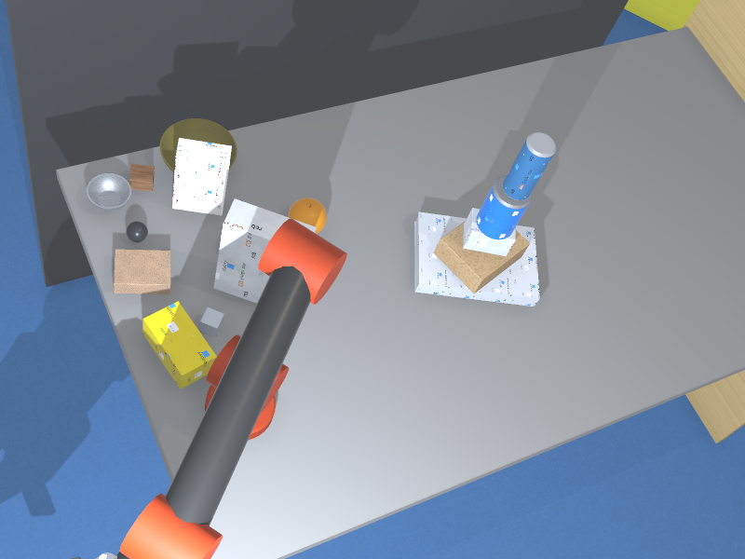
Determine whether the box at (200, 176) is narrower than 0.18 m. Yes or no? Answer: yes
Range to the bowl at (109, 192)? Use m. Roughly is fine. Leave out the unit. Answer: 1.9
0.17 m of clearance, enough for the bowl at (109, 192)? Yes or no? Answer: yes
